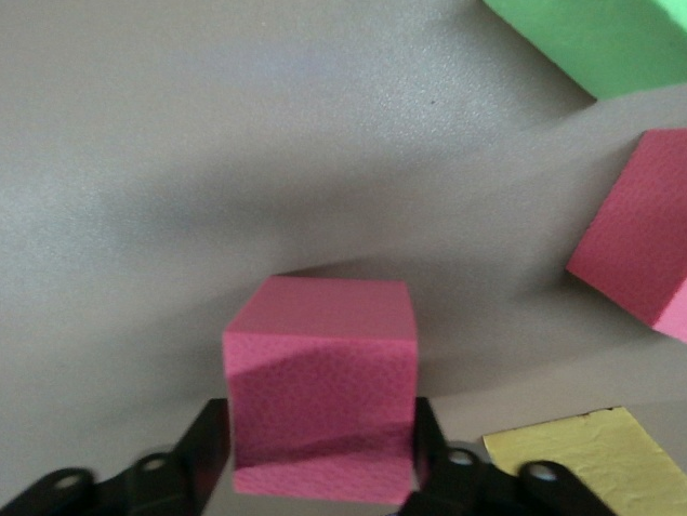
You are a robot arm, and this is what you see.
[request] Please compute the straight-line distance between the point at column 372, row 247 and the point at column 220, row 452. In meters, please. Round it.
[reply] 0.09
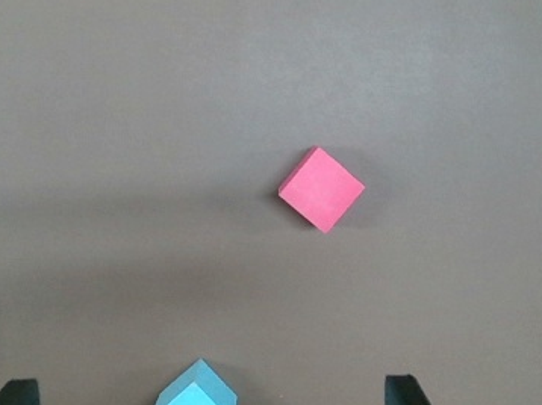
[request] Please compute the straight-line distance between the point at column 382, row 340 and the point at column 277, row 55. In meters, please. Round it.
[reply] 0.32
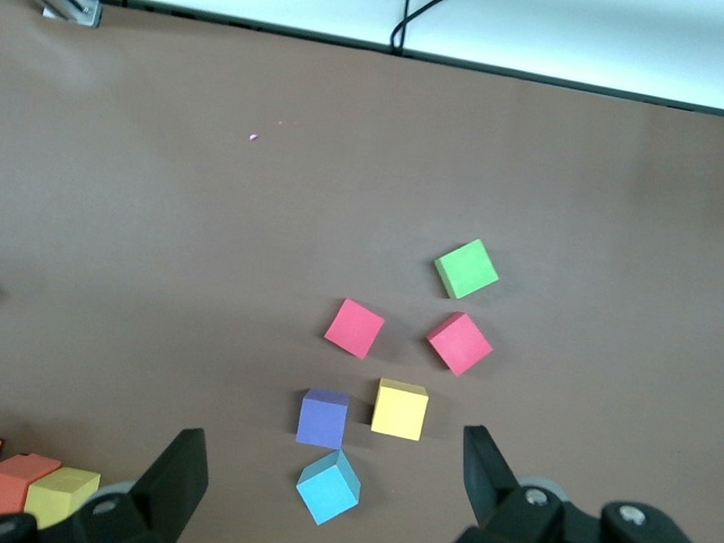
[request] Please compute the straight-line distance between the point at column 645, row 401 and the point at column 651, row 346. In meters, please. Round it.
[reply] 0.08
